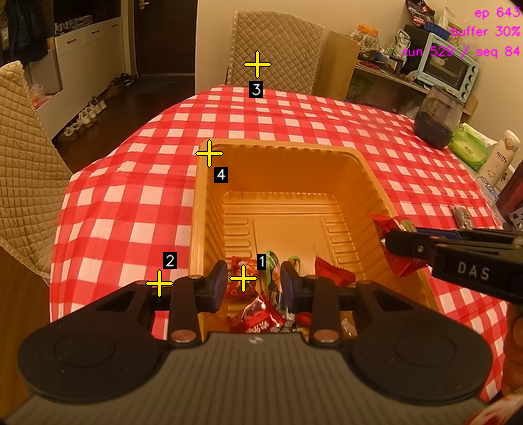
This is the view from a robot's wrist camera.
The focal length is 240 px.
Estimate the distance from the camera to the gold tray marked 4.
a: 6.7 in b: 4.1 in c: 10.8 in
c
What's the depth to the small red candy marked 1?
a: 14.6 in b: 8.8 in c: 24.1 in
b
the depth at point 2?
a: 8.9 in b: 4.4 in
a
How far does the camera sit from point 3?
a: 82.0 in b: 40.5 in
b
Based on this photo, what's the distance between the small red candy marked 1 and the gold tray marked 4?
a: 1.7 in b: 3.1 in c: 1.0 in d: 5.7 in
d
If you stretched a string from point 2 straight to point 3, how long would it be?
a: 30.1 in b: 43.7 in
b
